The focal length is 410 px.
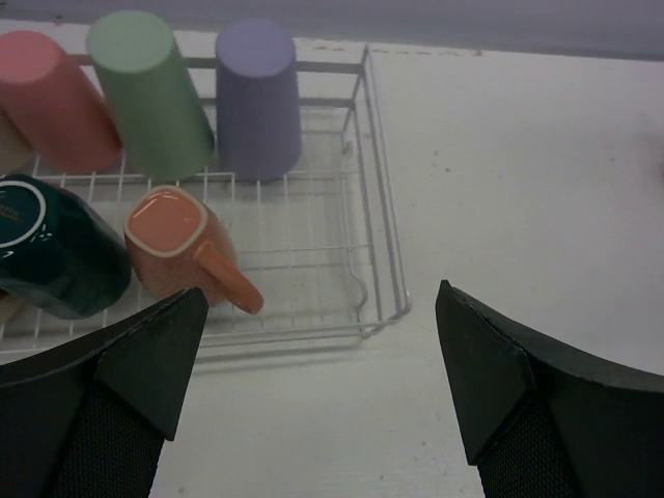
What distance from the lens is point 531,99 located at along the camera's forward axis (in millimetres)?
569

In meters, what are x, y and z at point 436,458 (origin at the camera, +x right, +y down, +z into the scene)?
(0.092, 0.194, 0.378)

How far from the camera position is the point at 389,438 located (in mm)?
379

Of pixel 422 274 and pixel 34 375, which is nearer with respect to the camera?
pixel 34 375

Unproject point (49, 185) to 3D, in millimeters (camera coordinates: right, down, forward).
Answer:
(-189, -44, 261)

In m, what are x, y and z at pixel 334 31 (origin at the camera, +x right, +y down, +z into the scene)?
(-0.006, -0.310, 0.564)

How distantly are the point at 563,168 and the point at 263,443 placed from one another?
1.613ft

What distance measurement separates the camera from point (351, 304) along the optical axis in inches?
16.54

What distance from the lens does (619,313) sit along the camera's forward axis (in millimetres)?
464

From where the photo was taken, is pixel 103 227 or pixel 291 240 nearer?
pixel 103 227

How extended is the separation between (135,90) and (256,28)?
0.102 m

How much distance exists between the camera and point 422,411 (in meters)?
0.392

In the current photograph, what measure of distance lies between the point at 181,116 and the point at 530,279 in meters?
0.401

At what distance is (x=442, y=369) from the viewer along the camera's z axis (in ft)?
1.343

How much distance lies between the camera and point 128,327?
0.352ft

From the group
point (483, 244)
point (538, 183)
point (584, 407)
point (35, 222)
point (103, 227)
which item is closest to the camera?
point (584, 407)

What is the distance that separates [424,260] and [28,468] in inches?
16.16

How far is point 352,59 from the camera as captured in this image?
1.787 feet

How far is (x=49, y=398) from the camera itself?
73 millimetres

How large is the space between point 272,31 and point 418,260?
0.267m

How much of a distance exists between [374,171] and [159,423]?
407mm

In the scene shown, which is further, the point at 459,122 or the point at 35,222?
the point at 459,122

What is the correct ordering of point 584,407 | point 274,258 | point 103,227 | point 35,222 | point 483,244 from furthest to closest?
1. point 483,244
2. point 274,258
3. point 103,227
4. point 35,222
5. point 584,407
